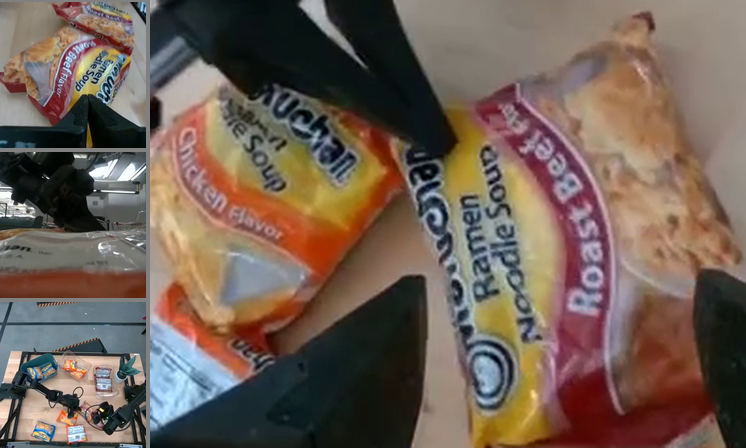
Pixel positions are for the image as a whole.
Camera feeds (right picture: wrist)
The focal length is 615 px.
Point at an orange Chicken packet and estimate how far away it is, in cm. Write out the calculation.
Pixel: (260, 185)
Edges: (210, 96), (324, 280)
Apparent span = sqrt((324 - 210)^2 + (280 - 96)^2) = 216 px
Real span ≈ 8.8 cm
Distance from the camera = focal length * real span / apparent span = 615 * 8.8 / 216 = 25.1 cm
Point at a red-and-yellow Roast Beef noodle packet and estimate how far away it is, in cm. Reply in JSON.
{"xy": [580, 254], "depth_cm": 17.8}
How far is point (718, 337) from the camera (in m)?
0.094
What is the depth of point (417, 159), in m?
0.211
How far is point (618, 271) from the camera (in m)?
0.174
